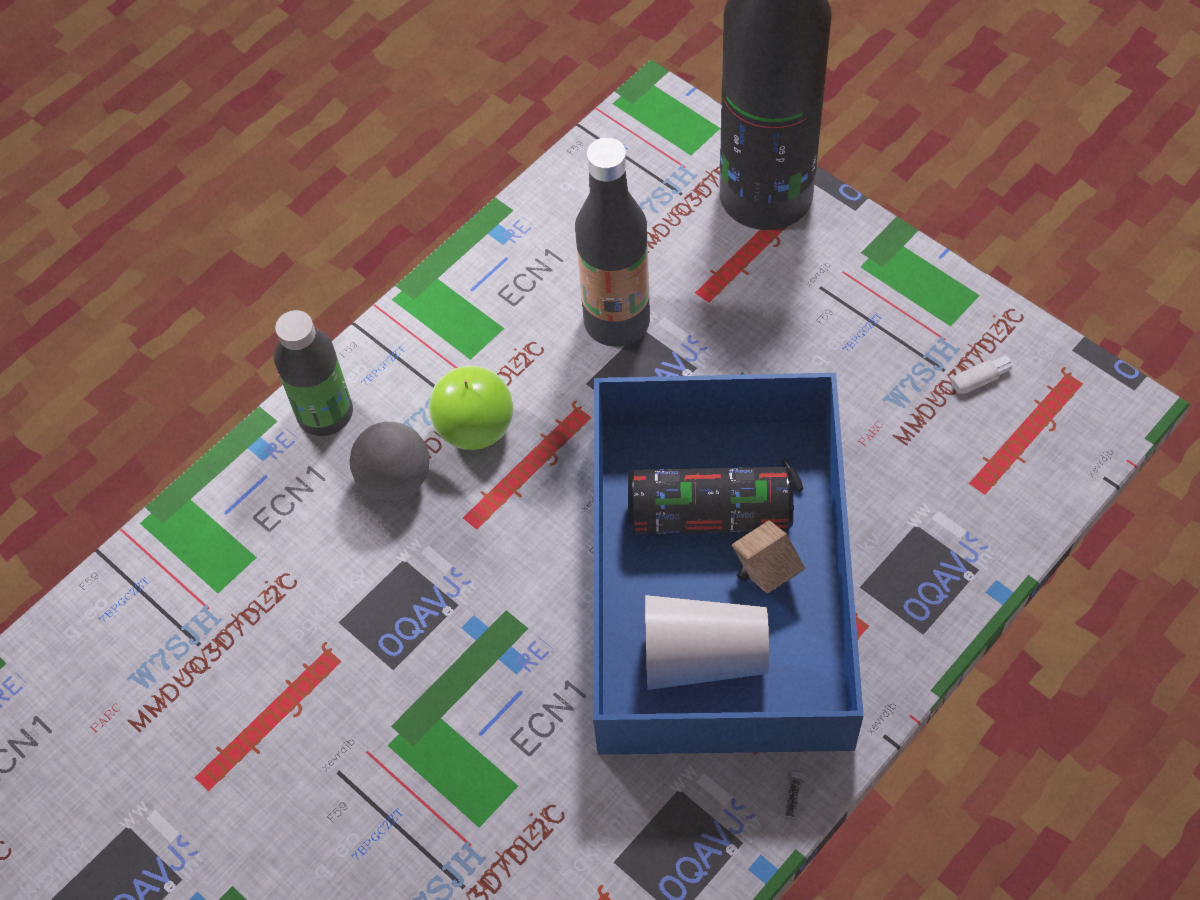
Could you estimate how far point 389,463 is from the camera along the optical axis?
1.408m

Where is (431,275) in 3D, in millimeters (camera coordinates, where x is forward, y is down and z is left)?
(1575, -160, 155)

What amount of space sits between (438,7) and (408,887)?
6.748ft

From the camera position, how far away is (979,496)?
56.58 inches

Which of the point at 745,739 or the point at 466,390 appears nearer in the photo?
the point at 745,739

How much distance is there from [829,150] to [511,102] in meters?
0.542

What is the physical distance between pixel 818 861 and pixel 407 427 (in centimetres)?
107.5

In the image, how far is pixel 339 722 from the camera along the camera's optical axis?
136.3cm

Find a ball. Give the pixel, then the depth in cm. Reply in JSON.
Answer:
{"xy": [389, 461], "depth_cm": 140.8}

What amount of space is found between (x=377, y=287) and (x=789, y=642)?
4.920 ft

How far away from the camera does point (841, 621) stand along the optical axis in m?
1.374

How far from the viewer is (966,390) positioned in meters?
1.479

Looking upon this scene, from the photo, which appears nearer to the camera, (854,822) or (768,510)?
(768,510)

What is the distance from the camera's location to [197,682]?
138.5 centimetres

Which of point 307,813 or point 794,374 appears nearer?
point 307,813

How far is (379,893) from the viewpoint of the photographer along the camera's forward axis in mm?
1293

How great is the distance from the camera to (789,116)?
4.755 ft

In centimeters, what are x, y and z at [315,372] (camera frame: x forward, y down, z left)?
(141.4, -6.4, 23.4)
